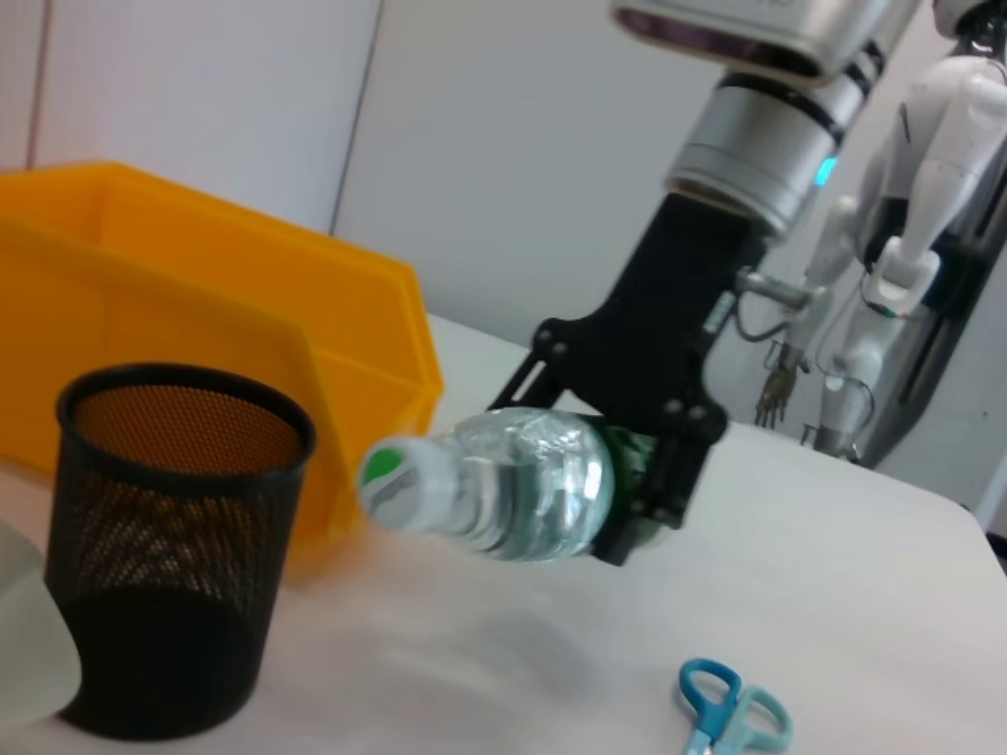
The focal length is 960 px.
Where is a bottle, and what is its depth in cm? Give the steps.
Location: (496, 482)
Edges: (487, 411), (487, 557)
Apparent span = 557 − 411 = 146 px
Real span ≈ 5.5 cm
Distance = focal length × real span / apparent span = 960 × 5.5 / 146 = 36.2 cm
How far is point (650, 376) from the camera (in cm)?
38.4
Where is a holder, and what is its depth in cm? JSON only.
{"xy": [158, 568], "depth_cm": 30.4}
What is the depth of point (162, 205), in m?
0.529
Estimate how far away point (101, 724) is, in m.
0.321
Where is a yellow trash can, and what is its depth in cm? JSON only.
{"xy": [206, 299], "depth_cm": 39.2}
